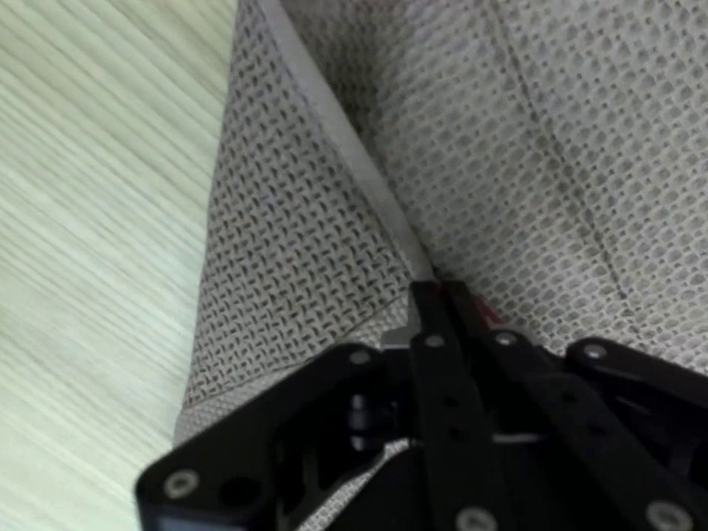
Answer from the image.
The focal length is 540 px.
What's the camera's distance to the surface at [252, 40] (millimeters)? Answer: 154
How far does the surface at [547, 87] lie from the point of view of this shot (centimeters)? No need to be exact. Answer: 16
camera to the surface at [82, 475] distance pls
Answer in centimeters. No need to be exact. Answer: 25
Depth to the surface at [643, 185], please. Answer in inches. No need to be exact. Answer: 7
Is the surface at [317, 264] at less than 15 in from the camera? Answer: yep
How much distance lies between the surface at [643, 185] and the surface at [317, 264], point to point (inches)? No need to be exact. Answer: 4
